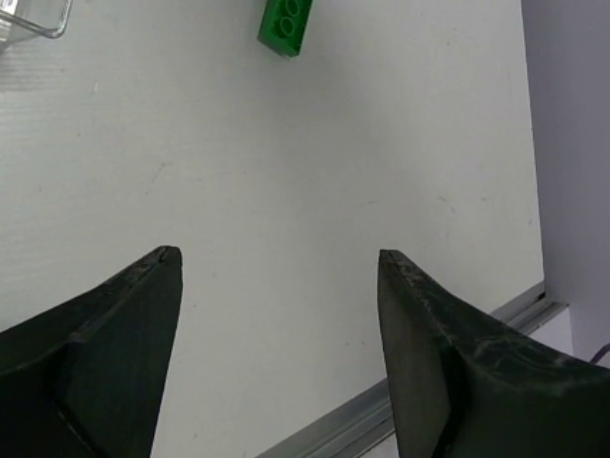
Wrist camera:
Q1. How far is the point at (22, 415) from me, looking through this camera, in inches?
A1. 3

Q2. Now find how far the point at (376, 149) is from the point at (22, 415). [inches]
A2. 17

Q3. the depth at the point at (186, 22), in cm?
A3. 35

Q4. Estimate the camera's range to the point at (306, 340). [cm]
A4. 43

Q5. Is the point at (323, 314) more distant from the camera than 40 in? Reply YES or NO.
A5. NO

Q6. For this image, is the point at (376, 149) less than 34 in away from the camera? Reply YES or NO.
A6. YES

